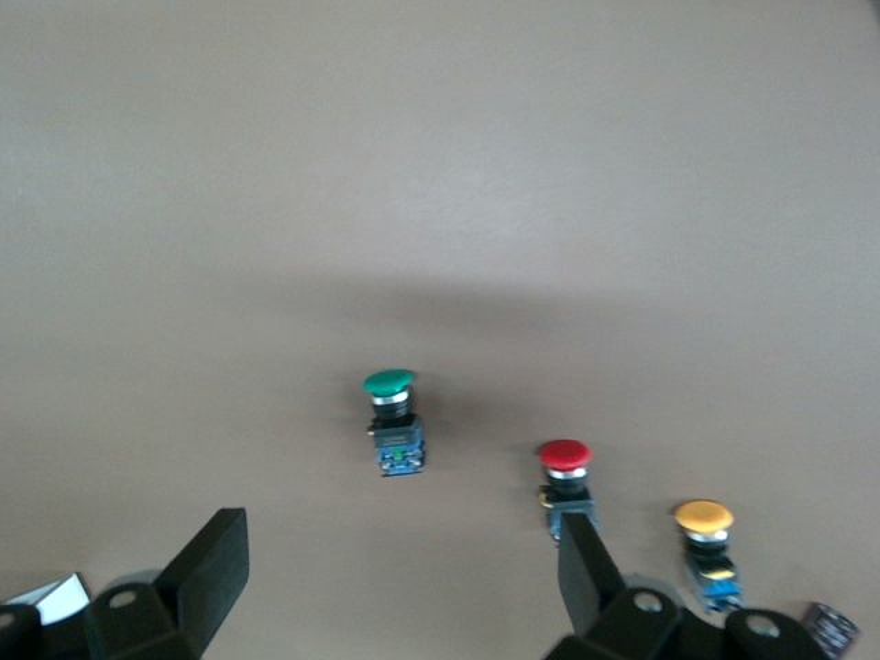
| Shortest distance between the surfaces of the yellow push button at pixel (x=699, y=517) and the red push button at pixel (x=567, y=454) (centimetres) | 8.7 |
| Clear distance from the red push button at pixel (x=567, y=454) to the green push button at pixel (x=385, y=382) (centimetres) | 11.6 |
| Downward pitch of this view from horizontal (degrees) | 80 |
